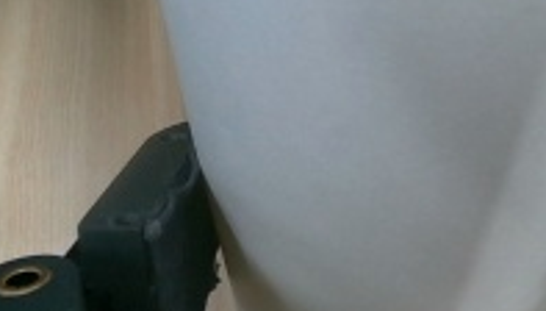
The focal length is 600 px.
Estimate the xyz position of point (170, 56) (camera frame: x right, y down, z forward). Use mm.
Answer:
(-40, -39, 243)

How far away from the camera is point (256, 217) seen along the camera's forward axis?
0.074 meters

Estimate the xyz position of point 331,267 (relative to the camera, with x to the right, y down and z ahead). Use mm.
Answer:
(7, 13, 72)

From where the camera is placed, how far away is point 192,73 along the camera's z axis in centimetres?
6.8

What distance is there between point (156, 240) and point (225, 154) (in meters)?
0.012

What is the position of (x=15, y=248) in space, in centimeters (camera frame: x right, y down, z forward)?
(-8.5, 3.1, 21.1)

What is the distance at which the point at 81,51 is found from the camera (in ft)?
0.842

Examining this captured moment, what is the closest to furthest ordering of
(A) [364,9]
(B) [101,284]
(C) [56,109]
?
(A) [364,9] < (B) [101,284] < (C) [56,109]

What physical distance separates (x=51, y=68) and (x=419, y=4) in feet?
0.758

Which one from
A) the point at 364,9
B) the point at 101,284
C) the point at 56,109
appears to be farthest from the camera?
the point at 56,109

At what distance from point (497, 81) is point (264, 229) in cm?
3.4

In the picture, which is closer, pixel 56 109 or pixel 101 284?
pixel 101 284

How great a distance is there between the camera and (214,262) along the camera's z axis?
89 mm

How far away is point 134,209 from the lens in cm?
7.3

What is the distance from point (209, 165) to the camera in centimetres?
7.8

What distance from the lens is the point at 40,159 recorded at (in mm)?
230

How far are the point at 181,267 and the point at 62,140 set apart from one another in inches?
6.67

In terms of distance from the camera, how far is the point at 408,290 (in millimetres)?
71

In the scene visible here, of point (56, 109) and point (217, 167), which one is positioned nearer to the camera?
point (217, 167)

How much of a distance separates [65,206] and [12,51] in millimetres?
89

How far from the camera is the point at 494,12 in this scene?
4.9 cm
